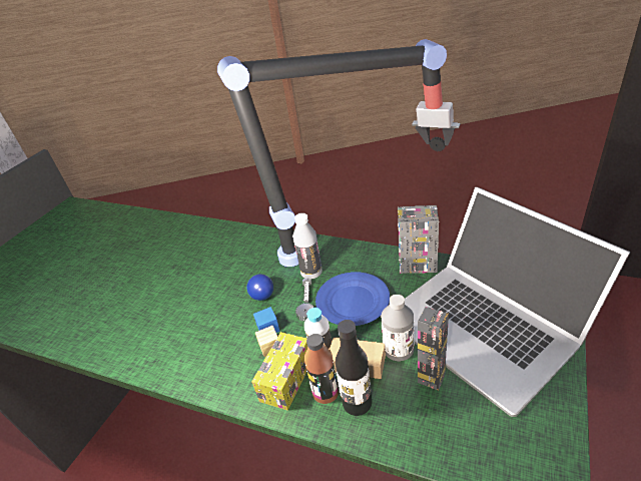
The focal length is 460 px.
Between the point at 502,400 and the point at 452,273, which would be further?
the point at 452,273

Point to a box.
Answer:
(418, 238)

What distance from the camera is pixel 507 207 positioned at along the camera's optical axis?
1.039 meters

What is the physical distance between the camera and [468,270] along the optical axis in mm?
1131

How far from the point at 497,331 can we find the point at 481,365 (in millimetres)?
101

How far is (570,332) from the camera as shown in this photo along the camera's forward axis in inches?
37.69

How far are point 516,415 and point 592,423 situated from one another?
1205 mm

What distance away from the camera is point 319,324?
976 mm

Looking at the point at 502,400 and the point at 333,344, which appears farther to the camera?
the point at 333,344

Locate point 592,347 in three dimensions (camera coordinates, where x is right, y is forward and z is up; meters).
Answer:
(1.217, 2.021, -0.477)

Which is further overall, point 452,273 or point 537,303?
point 452,273

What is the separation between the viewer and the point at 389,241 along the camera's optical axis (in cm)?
278.2

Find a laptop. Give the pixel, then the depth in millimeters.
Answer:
(517, 298), 1040 millimeters

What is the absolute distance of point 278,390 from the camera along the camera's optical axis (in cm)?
89.3

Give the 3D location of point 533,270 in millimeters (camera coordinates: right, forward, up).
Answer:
(472, 1006, -66)

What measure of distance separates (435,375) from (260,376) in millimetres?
343

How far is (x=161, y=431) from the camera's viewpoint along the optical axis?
1993mm

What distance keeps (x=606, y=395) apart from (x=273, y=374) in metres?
1.600

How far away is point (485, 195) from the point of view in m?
1.078

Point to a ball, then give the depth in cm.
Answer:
[259,287], 114.5 cm
